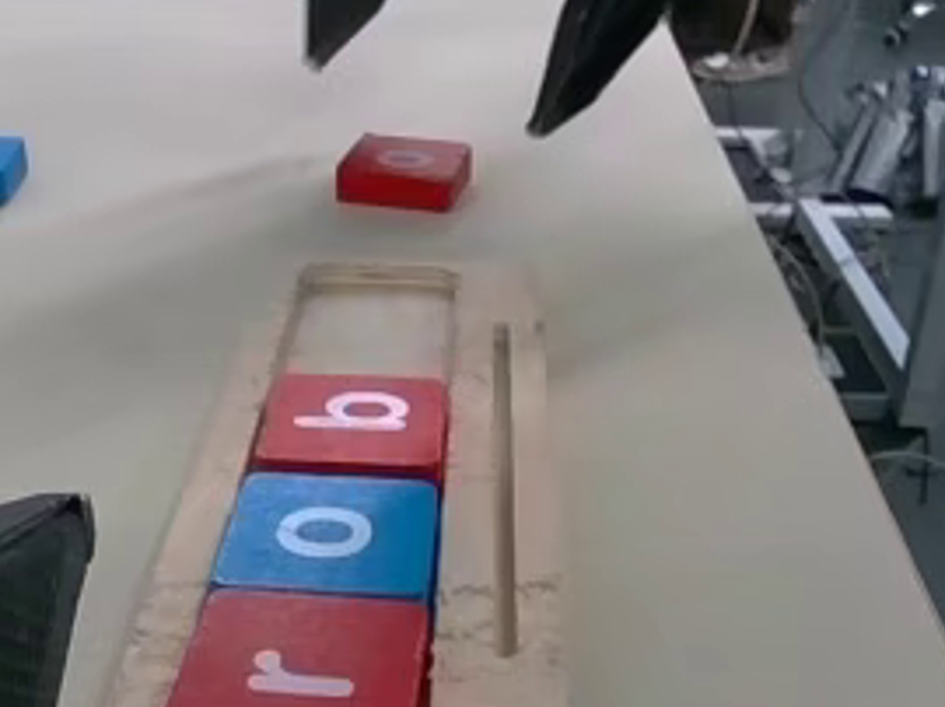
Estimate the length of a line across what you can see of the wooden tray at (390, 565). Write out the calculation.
Actual span ≈ 6.3 cm
Opposite edges: (155, 565), (561, 565)
Span in pixels = 561 - 155 = 406 px
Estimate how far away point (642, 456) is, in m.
0.27
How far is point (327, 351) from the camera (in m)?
0.28
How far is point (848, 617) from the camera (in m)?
0.22
